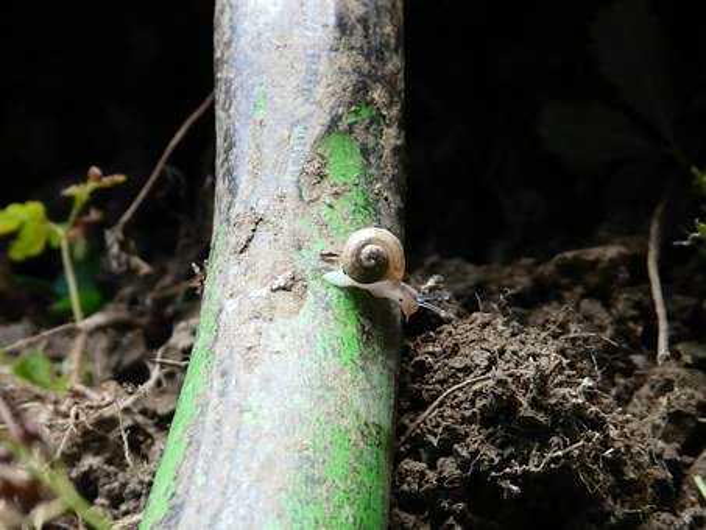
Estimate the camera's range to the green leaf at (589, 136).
Somewhere near 12.2 inches.
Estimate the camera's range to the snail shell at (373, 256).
Somewhere near 9.3 inches.
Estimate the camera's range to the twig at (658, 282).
Somewhere near 11.1 inches.
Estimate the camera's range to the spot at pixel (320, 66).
Somewhere near 10.1 inches.
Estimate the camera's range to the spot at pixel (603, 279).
Somewhere near 11.2 inches.
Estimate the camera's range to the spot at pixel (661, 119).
Somewhere near 12.2 inches.
